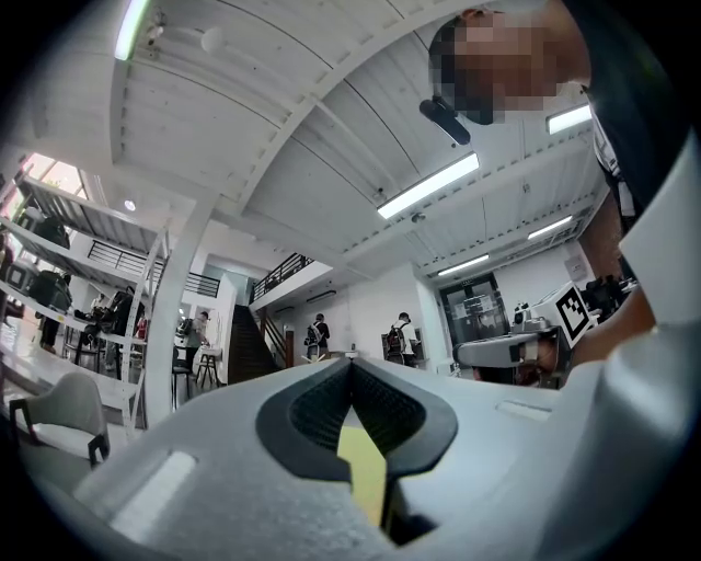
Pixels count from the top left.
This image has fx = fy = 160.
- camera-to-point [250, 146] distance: 1.4 m
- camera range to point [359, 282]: 4.8 m
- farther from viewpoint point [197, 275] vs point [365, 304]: Point [197, 275]
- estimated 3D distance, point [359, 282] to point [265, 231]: 3.1 m
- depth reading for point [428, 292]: 4.5 m
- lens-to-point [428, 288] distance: 4.6 m
